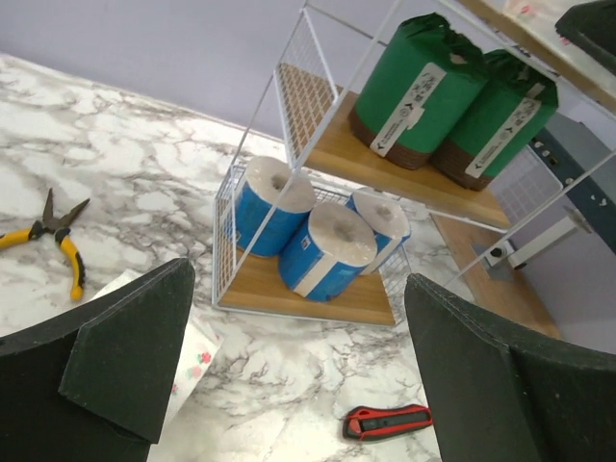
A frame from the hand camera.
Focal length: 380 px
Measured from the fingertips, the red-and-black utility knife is 0.390 m away.
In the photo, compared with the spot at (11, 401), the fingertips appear higher.
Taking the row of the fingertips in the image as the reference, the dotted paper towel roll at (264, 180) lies above it.
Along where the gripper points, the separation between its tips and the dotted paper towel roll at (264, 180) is 0.303 m.
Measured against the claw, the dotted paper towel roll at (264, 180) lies left.
